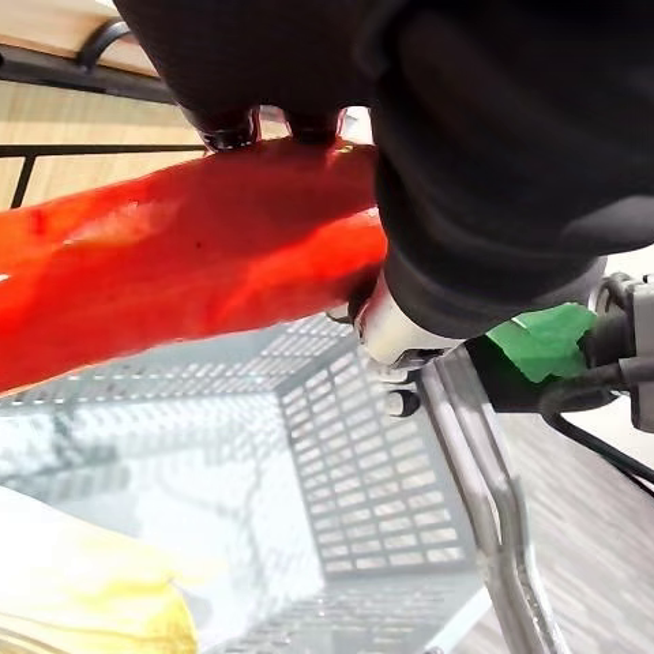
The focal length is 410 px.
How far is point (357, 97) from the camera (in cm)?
7.9
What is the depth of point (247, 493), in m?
0.384
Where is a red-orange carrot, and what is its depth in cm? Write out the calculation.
Location: (126, 271)
Edge pixels: (121, 182), (161, 342)
Apparent span = sqrt((161 - 121)^2 + (342 - 182)^2) = 165 px
Physical span: about 4.2 cm
Depth = focal length * physical span / apparent span = 410 * 4.2 / 165 = 10.4 cm
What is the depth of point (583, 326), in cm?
14.8
